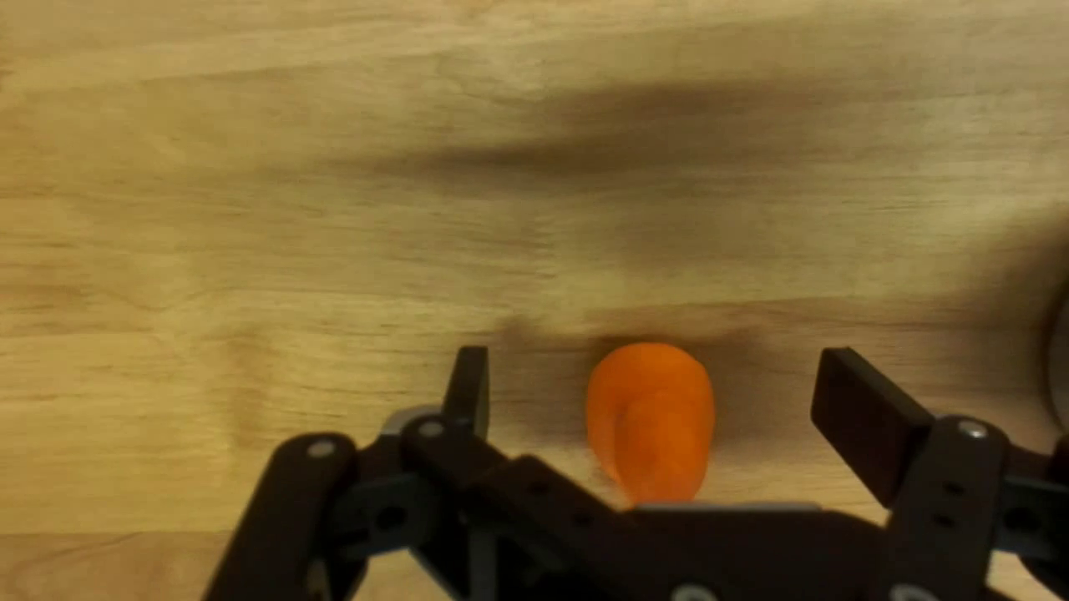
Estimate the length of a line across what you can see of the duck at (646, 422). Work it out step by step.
True size ≈ 3.5 cm
Edges: (586, 426), (715, 419)
Size in the image = √((715 - 586)² + (426 - 419)²) = 129 px
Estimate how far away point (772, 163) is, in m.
0.170
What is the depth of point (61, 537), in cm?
23.0
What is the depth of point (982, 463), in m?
0.104
